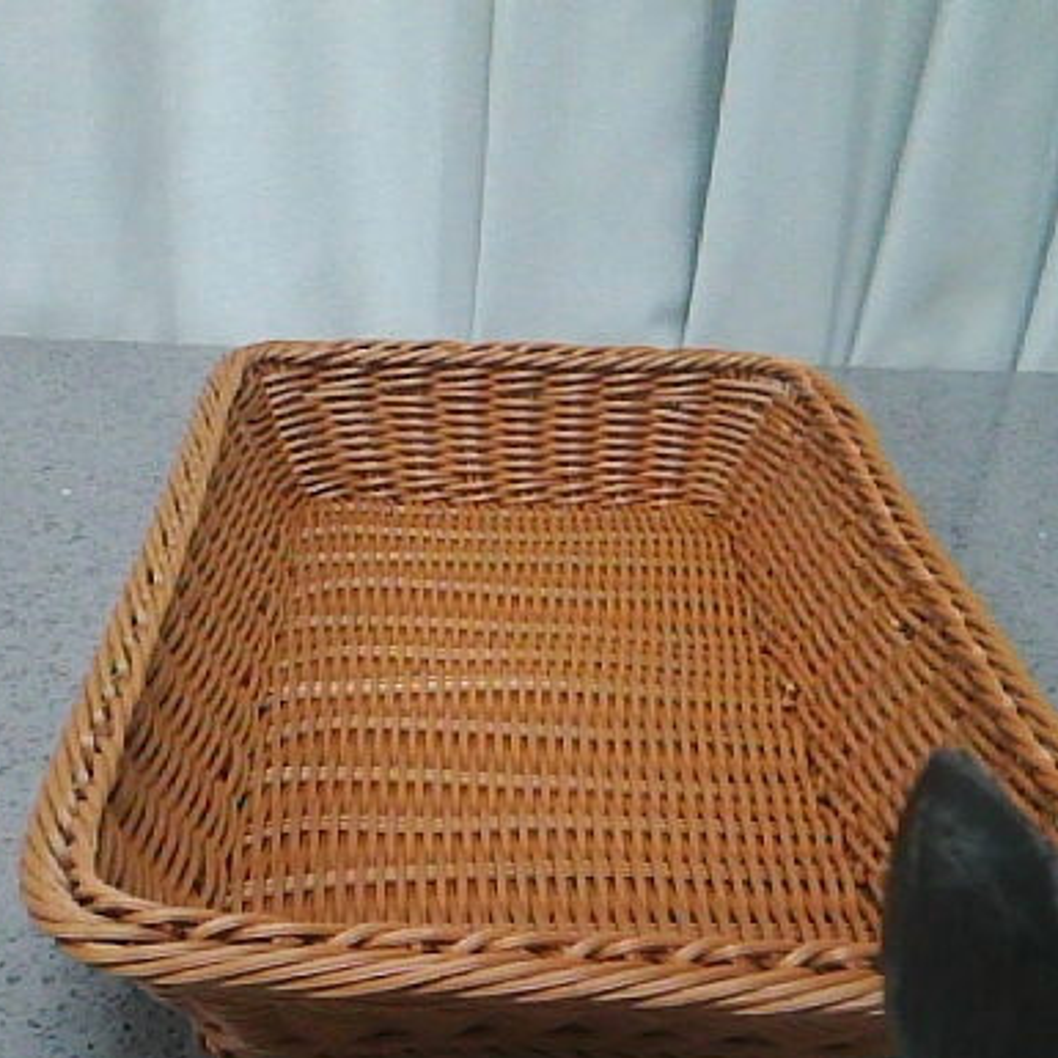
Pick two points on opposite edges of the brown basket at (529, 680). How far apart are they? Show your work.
True span ≈ 24.0 cm
Opposite edges: (77, 707), (1044, 702)
Span in pixels = sqrt((1044 - 77)^2 + (707 - 702)^2) = 967 px
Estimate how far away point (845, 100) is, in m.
0.663
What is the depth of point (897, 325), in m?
0.734
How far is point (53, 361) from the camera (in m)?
0.685
